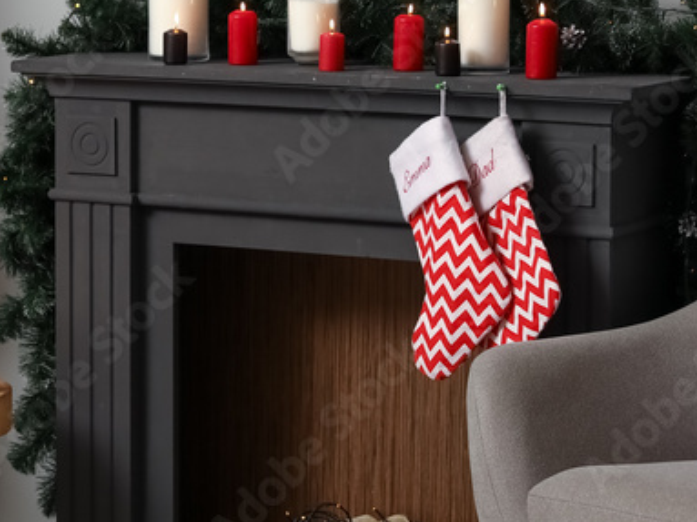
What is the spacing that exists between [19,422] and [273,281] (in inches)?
22.8

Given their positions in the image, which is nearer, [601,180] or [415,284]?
[601,180]

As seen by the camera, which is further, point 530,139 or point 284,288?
point 284,288

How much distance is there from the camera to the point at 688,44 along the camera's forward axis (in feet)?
10.5

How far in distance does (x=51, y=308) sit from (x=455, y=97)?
38.1 inches

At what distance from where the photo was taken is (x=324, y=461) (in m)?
3.73

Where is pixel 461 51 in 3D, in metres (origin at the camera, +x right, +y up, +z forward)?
(0.19, 0.36, 3.22)

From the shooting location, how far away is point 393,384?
3644 mm

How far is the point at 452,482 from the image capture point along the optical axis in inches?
143

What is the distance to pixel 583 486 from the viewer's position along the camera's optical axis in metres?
2.73

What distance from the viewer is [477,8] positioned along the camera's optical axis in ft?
10.5

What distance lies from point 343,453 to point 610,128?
1.00 metres

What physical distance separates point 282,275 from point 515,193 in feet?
2.54

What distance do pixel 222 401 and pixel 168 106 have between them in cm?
73

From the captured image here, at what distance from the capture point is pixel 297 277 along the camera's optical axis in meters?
3.71

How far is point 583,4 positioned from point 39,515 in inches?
65.1

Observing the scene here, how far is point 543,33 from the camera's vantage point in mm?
3103

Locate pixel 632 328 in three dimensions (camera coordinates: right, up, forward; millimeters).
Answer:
(450, -105, 3029)

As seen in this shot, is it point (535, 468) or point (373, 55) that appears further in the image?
point (373, 55)

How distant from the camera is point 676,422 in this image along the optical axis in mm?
3020

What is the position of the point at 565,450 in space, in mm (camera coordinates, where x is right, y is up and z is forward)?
(325, -284, 2875)
